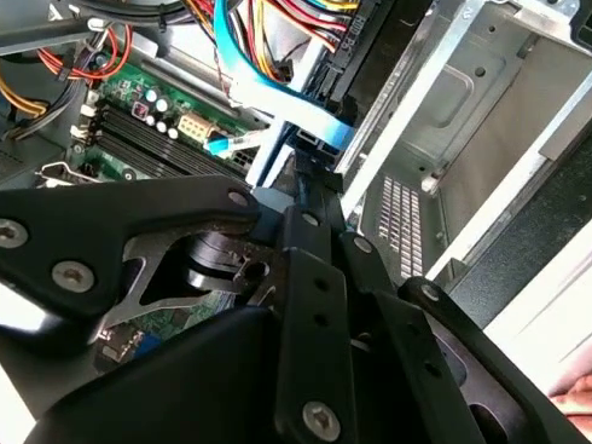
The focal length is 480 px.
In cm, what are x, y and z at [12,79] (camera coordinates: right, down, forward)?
(-22.0, -11.1, 36.0)

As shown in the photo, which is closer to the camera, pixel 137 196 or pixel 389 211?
pixel 137 196

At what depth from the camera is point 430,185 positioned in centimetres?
33.1

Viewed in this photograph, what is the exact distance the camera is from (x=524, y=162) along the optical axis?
0.155 metres

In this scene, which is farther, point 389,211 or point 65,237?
point 389,211

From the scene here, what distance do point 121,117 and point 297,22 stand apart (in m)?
0.222

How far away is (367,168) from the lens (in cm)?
18.0

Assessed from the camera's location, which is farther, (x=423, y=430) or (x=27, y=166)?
(x=27, y=166)

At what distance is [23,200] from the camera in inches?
3.09

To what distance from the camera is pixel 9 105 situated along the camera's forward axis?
0.368m

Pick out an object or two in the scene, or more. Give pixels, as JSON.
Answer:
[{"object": "light blue flat cable", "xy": [283, 107]}]

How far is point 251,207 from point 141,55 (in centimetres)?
26.3

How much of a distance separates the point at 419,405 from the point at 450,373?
1.5cm

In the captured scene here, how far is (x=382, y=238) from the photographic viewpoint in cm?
24.3

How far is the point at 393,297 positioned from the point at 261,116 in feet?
0.818

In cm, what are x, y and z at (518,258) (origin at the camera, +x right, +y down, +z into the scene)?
(7.4, 1.2, 16.2)

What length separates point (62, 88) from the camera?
1.150ft

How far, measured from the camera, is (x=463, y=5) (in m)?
0.150
